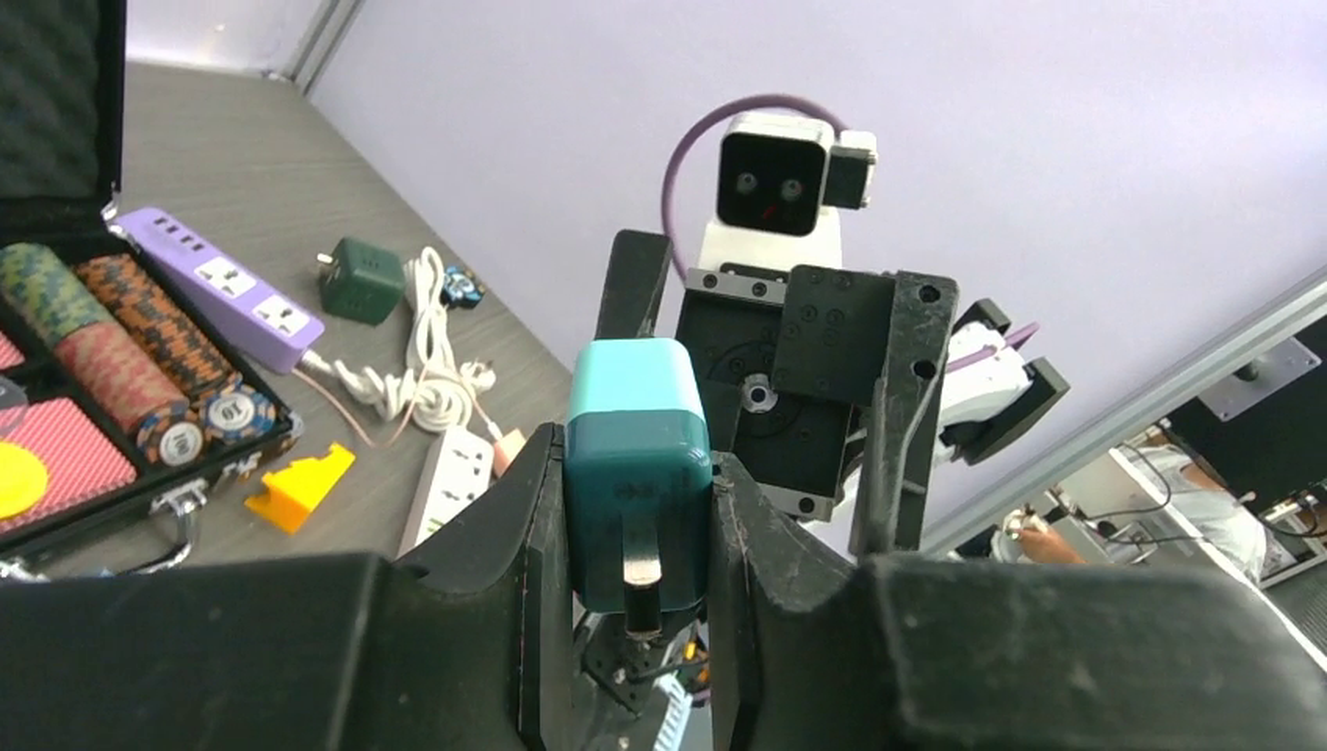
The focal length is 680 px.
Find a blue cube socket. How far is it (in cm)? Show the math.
Pixel: (637, 473)
Opposite edges: (565, 477), (712, 473)
Span in pixels = √((712 - 565)² + (477 - 473)²) = 147 px
True span ≈ 2.6 cm
Depth = focal length × true span / span in pixels = 680 × 2.6 / 147 = 12.0 cm
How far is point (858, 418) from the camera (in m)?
0.26
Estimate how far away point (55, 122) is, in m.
0.44
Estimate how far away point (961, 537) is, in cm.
85.2
